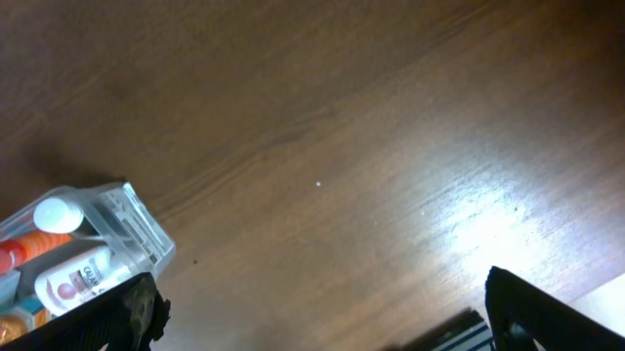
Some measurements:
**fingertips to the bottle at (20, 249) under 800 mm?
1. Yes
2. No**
1. Yes

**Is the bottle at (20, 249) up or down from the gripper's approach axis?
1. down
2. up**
1. down

